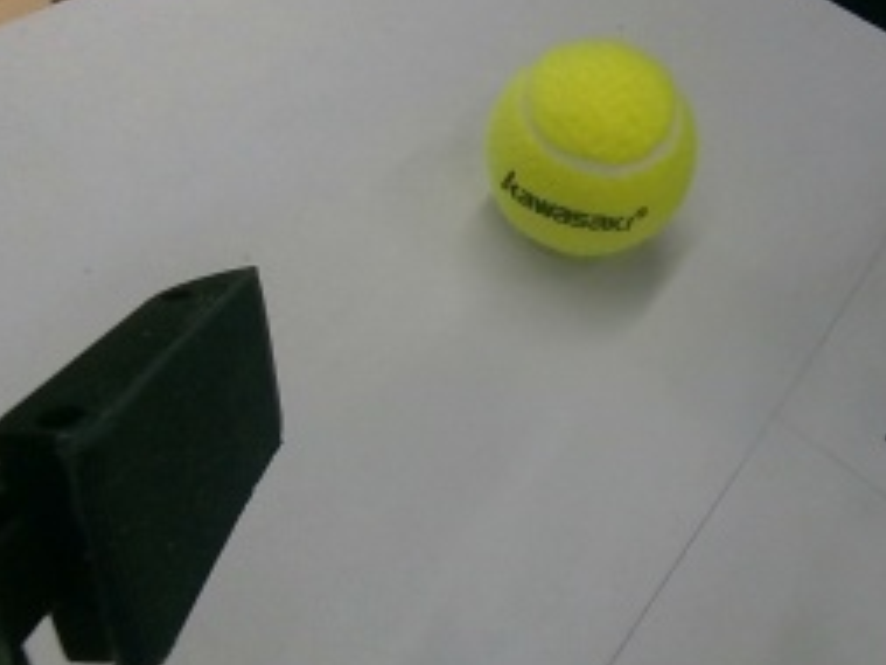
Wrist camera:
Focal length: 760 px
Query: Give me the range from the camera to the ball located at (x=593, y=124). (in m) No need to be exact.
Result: Around 0.22 m.
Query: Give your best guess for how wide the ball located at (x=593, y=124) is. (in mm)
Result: Around 63 mm.
